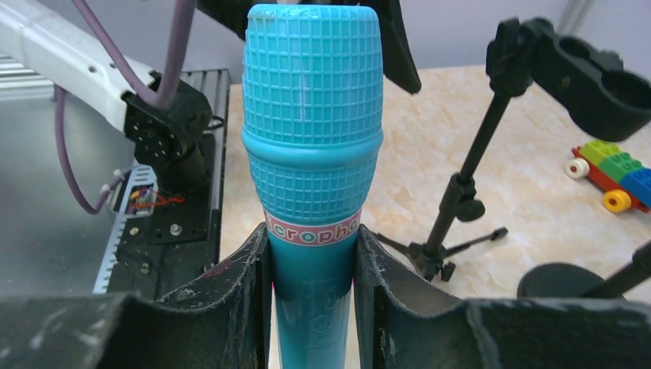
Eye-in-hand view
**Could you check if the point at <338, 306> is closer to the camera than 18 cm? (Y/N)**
Y

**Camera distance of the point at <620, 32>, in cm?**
61.7

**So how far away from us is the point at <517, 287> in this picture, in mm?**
367

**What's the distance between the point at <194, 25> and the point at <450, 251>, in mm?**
579

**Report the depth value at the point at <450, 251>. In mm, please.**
374

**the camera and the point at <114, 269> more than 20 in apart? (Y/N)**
N

